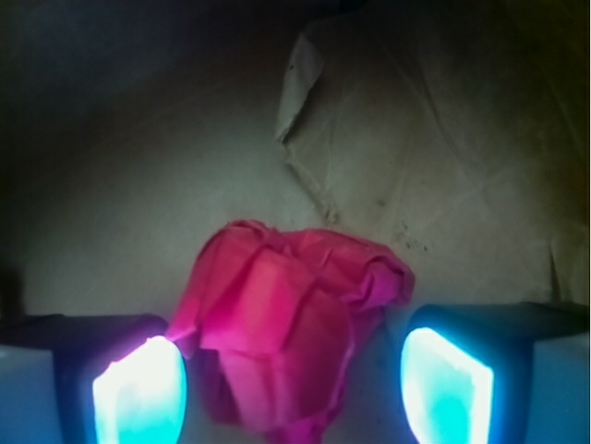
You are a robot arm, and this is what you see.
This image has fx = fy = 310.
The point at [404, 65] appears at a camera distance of 10.1 centimeters.
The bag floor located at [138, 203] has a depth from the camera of 9.9 centimeters.
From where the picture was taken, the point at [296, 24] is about 10.6 centimeters away.
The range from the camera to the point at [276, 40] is 10.6 centimeters.
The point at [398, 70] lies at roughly 10.1 centimeters from the camera.
